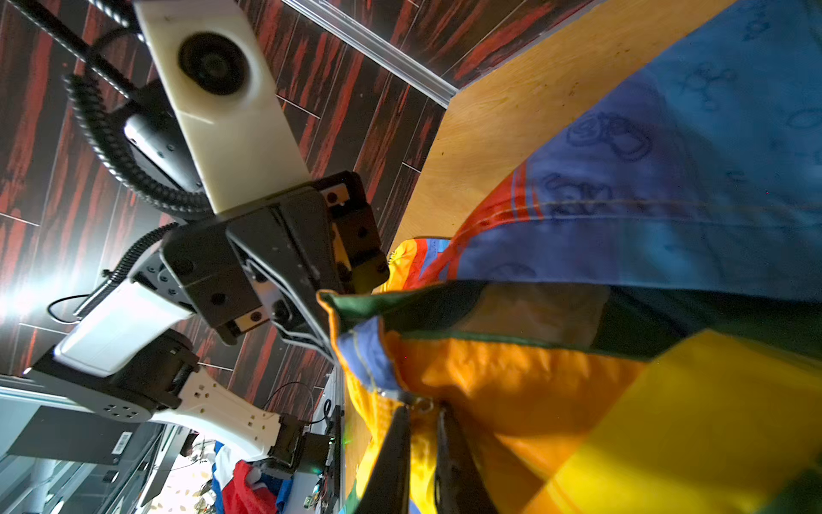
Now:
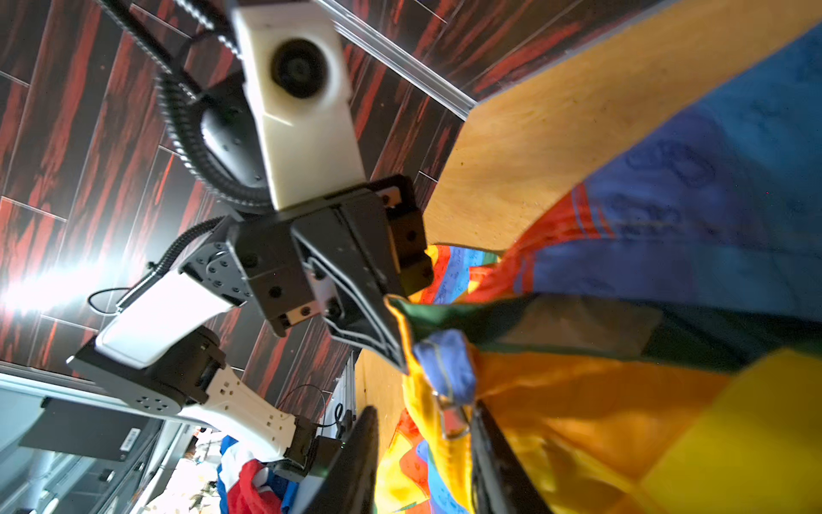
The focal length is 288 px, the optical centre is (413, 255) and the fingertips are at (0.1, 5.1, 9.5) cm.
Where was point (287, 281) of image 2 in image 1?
[229, 286]
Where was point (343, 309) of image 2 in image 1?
[290, 311]
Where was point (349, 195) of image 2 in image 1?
[289, 195]
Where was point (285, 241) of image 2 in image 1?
[221, 245]
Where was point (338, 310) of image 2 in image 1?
[285, 312]
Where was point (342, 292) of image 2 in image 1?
[283, 293]
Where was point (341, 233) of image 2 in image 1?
[277, 233]
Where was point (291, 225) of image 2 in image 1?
[226, 228]
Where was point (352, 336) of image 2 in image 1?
[299, 337]
